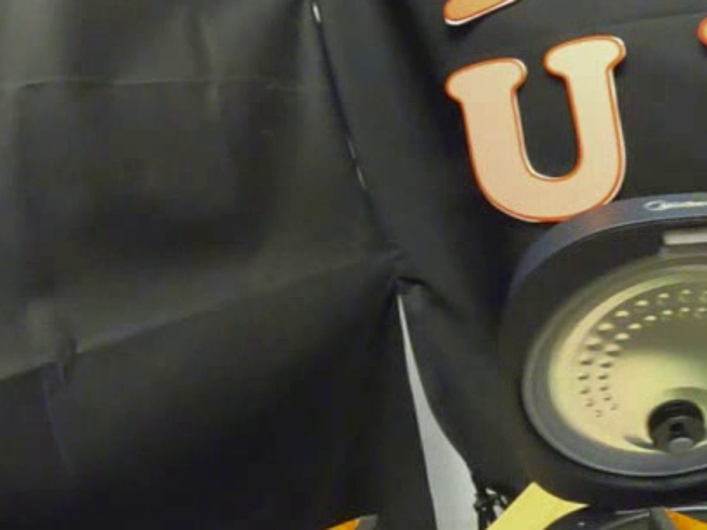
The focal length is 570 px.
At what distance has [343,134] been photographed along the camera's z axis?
1.103 m

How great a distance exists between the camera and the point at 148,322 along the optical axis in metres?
0.718

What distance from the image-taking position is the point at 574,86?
722mm

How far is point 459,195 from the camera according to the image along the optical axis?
995mm

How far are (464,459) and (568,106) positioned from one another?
0.863m

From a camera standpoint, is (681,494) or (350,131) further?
(350,131)

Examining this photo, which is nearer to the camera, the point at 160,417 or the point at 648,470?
the point at 648,470

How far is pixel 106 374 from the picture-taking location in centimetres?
65.0

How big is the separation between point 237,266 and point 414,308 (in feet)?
1.337

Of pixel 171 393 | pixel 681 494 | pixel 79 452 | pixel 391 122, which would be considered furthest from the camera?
pixel 391 122

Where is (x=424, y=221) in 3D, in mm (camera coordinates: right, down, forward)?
(134, -94, 1046)

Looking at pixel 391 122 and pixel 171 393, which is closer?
pixel 171 393

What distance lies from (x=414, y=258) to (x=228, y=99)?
1.604ft

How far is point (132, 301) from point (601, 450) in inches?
23.74

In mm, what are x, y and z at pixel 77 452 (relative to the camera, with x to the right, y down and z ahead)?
(-357, 247, 593)

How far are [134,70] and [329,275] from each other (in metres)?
0.520

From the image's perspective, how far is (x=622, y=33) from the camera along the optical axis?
650 mm

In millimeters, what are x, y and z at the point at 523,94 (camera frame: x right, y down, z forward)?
(251, -304, 794)

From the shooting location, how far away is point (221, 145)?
865 millimetres

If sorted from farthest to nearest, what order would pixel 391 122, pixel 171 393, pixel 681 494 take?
pixel 391 122
pixel 171 393
pixel 681 494

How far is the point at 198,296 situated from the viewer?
2.594 feet

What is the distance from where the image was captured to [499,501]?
1135mm

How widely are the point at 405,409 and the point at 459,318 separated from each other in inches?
10.33
